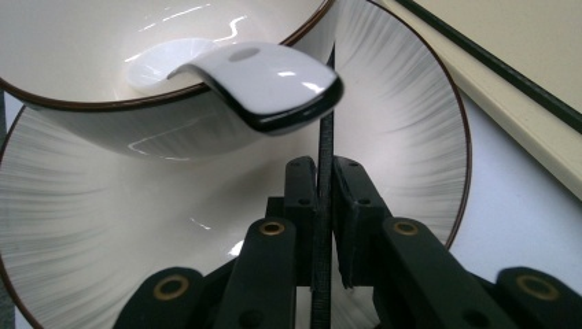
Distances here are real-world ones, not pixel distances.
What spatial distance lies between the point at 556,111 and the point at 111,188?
210 millimetres

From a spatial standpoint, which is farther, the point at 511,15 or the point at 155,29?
the point at 511,15

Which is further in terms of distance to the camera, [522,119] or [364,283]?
[522,119]

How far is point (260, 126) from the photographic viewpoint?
0.144 feet

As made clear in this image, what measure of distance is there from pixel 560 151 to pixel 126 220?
193 millimetres

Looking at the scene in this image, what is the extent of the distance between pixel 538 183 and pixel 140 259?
17.1cm

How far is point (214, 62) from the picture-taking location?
57 mm

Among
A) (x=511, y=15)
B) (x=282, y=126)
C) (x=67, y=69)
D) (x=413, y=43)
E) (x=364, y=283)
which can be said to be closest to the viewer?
(x=282, y=126)

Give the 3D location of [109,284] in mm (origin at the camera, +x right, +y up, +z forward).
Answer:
(-69, -46, 112)

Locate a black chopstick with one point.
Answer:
[326,155]

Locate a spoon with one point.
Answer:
[261, 82]

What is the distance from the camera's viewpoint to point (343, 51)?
0.156 metres

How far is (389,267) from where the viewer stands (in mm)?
64

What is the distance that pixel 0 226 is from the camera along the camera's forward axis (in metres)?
0.104

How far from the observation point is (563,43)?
0.161 m

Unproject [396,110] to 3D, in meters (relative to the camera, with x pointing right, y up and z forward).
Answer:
(0.048, 0.025, 0.138)

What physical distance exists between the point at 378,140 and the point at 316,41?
6.5 centimetres

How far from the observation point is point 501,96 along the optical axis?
5.81 inches

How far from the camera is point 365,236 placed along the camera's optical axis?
0.247ft
